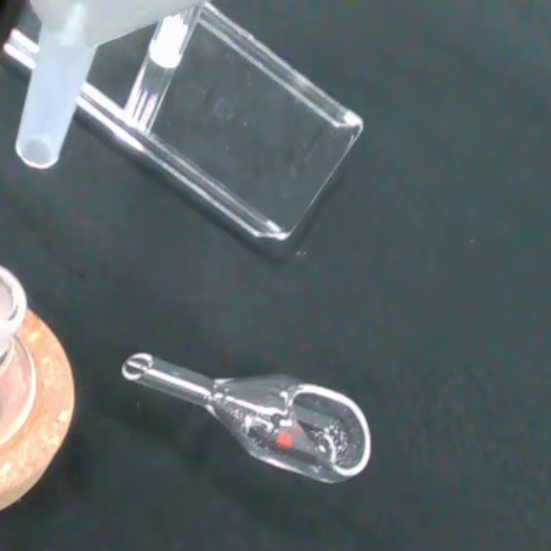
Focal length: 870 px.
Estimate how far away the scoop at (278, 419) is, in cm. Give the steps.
True span ≈ 10.9 cm
Opposite edges: (124, 366), (370, 451)
Span in pixels = √((370 - 124)² + (451 - 366)²) = 260 px
Depth = focal length × true span / span in pixels = 870 × 10.9 / 260 = 36.5 cm
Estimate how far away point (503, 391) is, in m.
0.424
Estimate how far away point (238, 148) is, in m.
0.425
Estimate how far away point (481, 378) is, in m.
0.422
